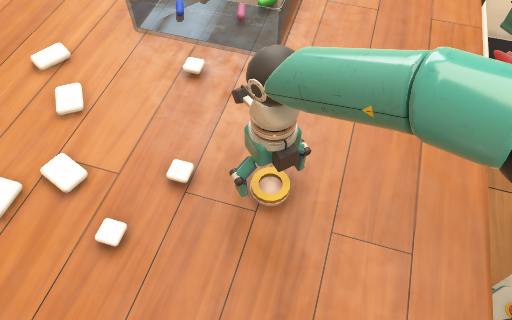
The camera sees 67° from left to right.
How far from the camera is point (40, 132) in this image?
757mm

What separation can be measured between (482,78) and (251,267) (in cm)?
43.3

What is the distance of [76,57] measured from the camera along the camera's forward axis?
87.9 cm

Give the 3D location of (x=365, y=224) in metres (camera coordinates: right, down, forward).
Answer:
(0.183, 0.108, 0.647)

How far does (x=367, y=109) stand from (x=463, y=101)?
0.259ft

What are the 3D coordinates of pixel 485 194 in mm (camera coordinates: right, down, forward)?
(402, 60, 680)

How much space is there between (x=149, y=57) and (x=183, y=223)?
42.7cm

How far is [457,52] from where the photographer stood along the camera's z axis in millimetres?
298

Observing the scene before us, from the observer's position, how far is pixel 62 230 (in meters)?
0.641

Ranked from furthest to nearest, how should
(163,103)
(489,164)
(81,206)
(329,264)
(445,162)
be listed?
(163,103) > (445,162) > (81,206) > (329,264) > (489,164)

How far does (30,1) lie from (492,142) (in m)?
1.114

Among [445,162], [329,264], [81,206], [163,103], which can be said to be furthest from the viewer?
[163,103]

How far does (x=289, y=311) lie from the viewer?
1.866 feet

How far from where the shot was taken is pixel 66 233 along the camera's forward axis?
63.8cm

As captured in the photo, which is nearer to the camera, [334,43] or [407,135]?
[407,135]

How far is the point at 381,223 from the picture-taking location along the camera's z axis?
648 mm

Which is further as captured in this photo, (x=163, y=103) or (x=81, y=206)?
(x=163, y=103)

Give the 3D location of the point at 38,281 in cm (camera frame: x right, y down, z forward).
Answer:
(-33.3, 18.6, 59.4)

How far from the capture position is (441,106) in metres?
0.288

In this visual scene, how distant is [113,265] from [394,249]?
446mm

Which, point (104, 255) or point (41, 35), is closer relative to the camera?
point (104, 255)

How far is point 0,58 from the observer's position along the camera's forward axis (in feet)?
2.879

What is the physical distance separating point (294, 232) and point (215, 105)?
0.316 metres
